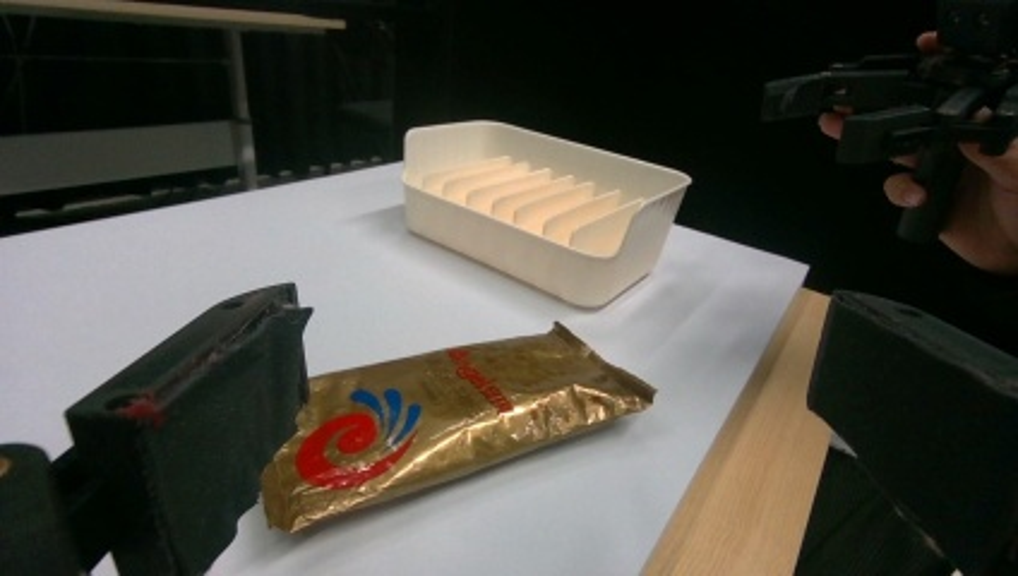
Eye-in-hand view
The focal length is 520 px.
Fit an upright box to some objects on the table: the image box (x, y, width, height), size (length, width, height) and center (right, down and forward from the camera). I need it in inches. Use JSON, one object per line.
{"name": "gold foil packet", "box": [262, 322, 393, 211], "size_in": [7.5, 3.0, 1.1], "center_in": [-0.9, 2.5, 10.5]}

